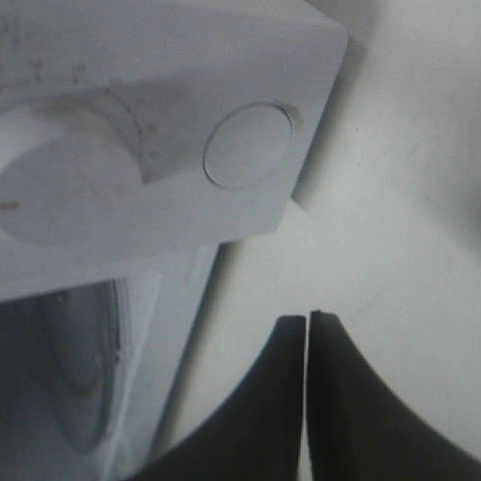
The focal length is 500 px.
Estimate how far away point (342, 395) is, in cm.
8.1
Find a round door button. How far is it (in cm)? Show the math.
Position in the image: (250, 143)
Endpoints: (210, 180), (284, 111)
Span in the image = √((284 − 210)² + (180 − 111)²) = 101 px
Actual span ≈ 3.5 cm
Depth = focal length × actual span / span in the image = 500 × 3.5 / 101 = 17.3 cm
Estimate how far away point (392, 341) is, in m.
0.194
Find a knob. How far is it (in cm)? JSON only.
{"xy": [58, 191], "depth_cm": 12.5}
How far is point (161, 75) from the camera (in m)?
0.139
